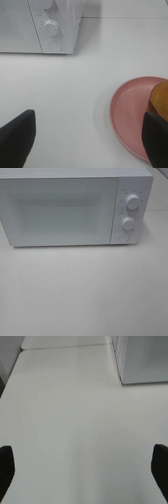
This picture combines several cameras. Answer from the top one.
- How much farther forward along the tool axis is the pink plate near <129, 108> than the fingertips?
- approx. 9.4 in
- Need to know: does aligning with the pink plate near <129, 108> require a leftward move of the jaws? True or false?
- false
